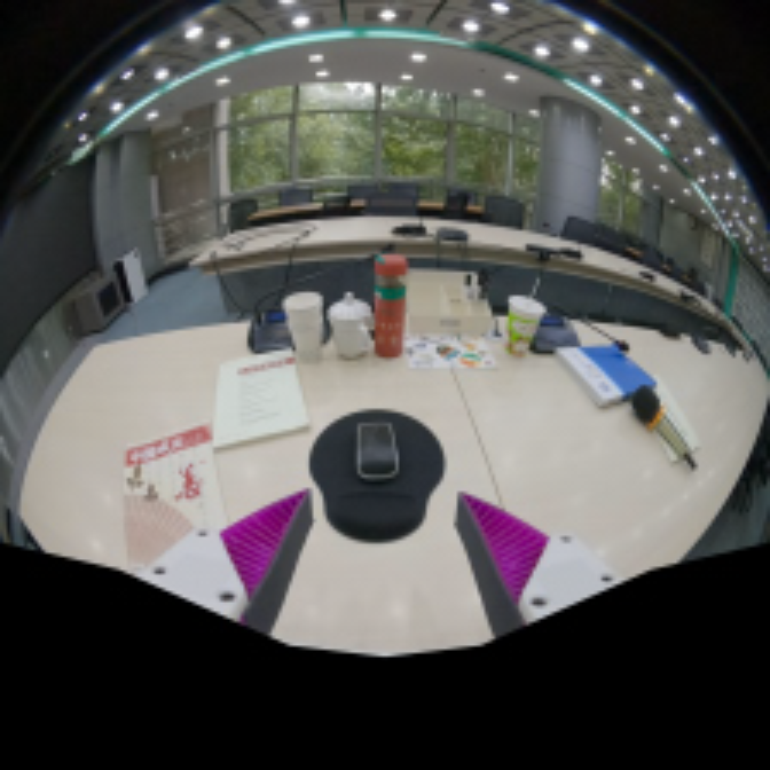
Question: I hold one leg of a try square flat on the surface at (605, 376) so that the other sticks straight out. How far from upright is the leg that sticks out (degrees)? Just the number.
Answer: 2

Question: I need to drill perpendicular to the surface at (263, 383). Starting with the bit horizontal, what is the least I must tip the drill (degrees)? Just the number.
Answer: 90

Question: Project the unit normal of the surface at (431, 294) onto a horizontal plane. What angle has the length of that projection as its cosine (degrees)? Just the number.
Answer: 53

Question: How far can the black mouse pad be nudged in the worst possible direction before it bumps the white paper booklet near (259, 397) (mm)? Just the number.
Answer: 35

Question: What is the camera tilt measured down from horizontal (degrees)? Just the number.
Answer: 40

